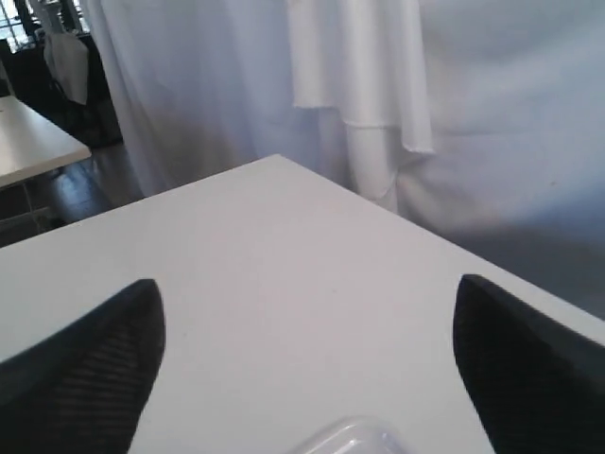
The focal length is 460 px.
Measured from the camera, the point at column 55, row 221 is ninety-nine inches away.
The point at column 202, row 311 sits twenty inches from the camera.
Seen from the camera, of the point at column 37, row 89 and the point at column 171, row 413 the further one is the point at column 37, row 89.
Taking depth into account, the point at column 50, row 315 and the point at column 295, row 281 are eleven inches apart.
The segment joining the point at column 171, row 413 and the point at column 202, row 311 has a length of five inches.
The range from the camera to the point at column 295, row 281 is twenty-one inches.
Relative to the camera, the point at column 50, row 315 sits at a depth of twenty-one inches.
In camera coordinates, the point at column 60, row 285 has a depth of twenty-four inches.
